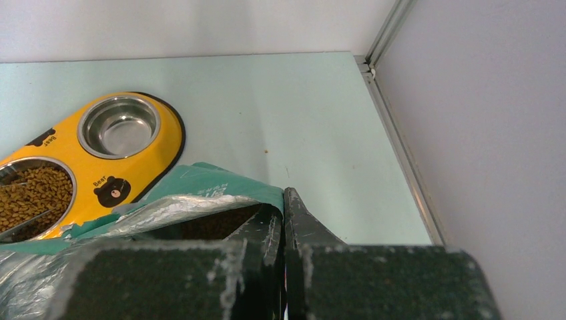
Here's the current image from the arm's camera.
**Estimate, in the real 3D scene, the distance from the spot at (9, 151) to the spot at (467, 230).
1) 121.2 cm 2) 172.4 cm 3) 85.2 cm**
3)

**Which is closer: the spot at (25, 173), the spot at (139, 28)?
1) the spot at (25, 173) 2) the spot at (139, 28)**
1)

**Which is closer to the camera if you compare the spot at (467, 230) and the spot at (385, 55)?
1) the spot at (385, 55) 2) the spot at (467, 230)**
2)

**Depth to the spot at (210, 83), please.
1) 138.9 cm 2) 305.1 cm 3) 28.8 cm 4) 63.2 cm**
4)

